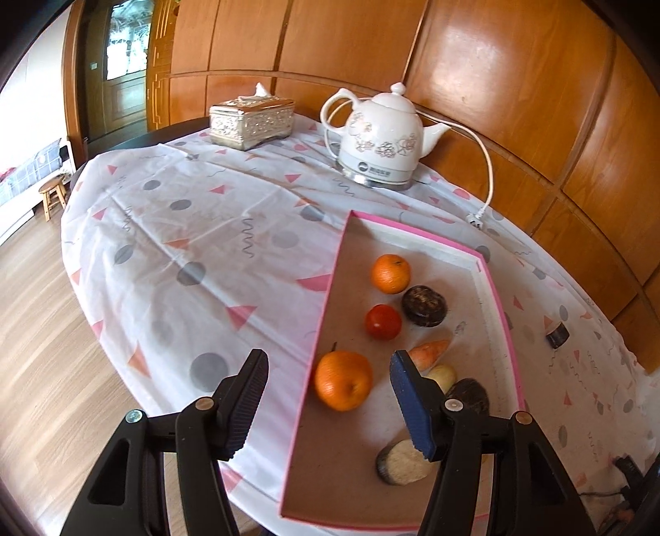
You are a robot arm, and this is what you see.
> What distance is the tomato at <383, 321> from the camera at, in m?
0.195 m
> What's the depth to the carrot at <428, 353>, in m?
0.183 m
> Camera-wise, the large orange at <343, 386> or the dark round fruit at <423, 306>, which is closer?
The large orange
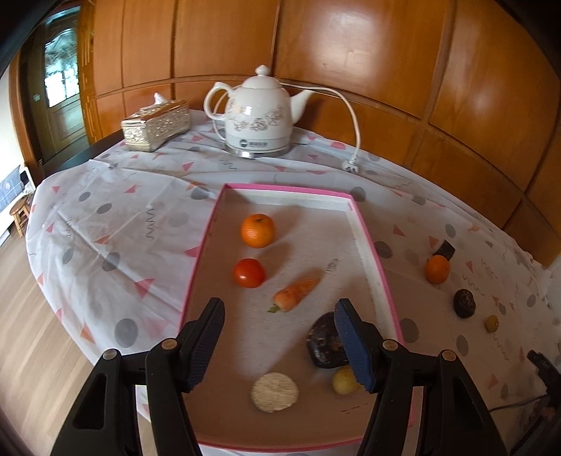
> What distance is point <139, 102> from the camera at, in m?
0.596 m
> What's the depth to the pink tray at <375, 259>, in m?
0.220 m
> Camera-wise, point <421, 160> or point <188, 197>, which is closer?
Point <188, 197>
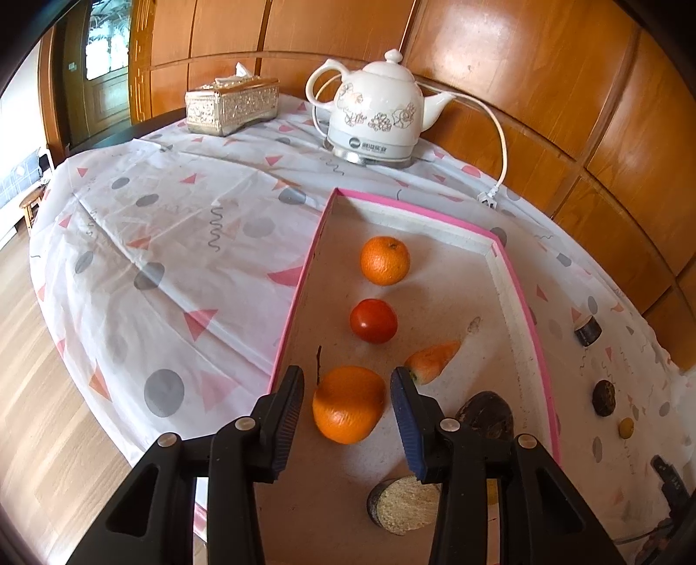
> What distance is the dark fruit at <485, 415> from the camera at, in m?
0.127 m
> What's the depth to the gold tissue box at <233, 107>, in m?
0.346 m
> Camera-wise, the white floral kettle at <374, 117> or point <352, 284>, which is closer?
Point <352, 284>
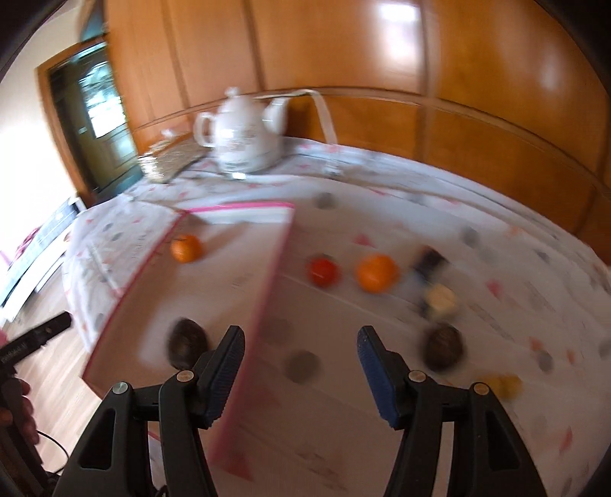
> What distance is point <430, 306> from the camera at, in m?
0.189 m
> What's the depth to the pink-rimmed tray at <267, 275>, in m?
0.215 m
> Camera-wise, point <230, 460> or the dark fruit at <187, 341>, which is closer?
Point <230, 460>
